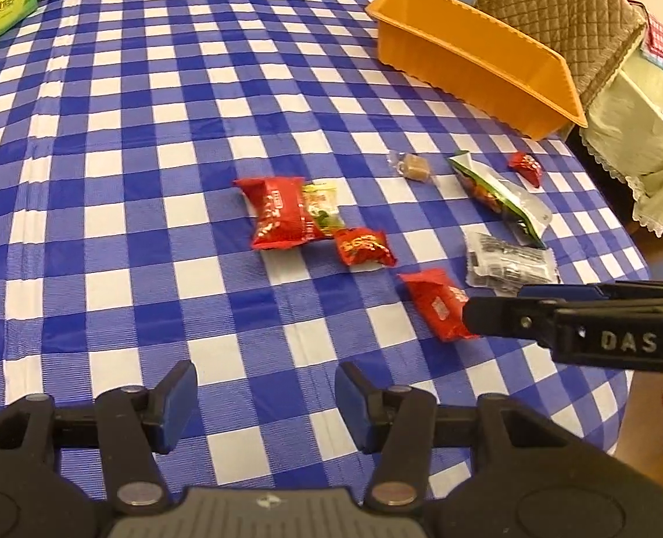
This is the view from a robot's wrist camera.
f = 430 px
Question: Estimate the distance between the camera and pixel (104, 109).
Answer: 31.7 centimetres

Question: If I'm looking through this camera, how far away is pixel (484, 458)?
Answer: 7.3 centimetres

Question: pixel (85, 524) vs pixel (444, 207), which is further away
Answer: pixel (444, 207)

